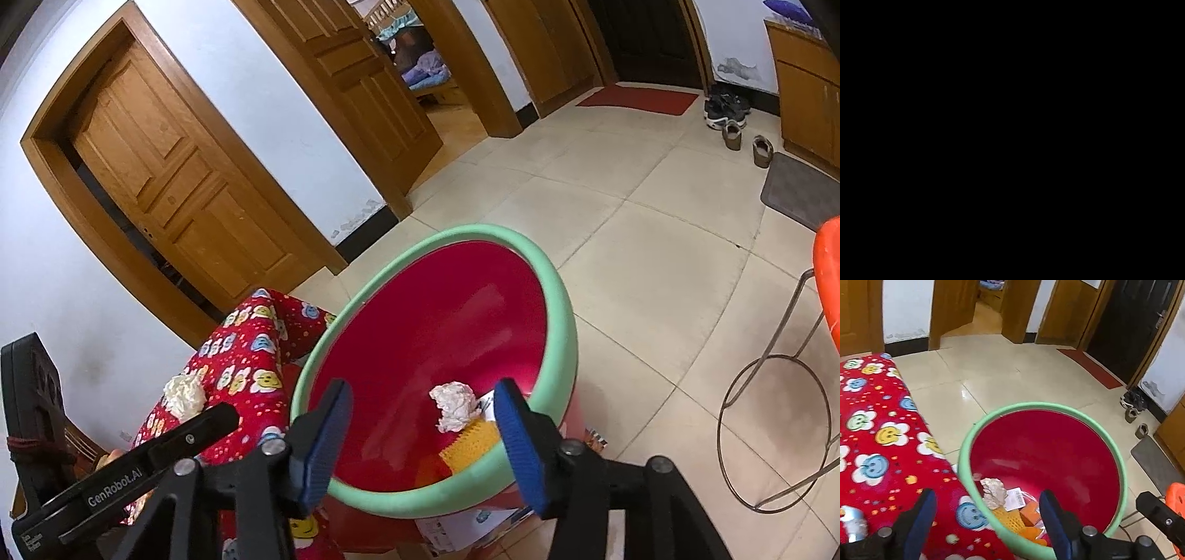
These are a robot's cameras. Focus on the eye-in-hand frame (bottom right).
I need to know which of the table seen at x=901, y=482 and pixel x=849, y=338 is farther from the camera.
pixel x=849, y=338
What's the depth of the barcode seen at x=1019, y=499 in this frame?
about 43.7 cm
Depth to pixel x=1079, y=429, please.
about 33.4 cm
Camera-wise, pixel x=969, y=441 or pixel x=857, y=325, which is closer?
pixel x=969, y=441
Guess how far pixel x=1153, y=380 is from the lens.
about 177.2 cm
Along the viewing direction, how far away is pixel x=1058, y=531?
about 8.1 cm
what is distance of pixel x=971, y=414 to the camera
about 106.6 cm
